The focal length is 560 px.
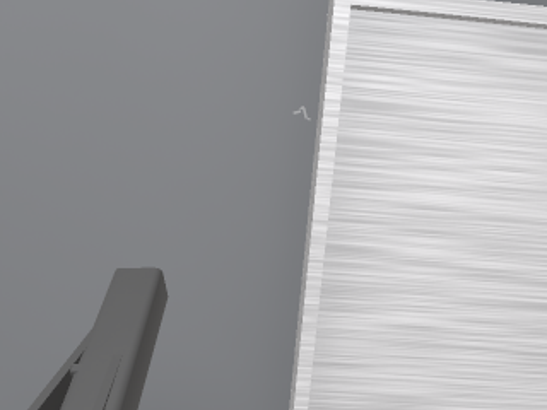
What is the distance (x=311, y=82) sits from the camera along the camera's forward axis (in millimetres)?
161

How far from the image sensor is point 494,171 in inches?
6.47

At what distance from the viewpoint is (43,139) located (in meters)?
0.16

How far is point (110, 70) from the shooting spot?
0.16 m

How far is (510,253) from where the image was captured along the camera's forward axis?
0.560 feet

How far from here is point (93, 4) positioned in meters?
0.15

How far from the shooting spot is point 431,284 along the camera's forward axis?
0.568 feet
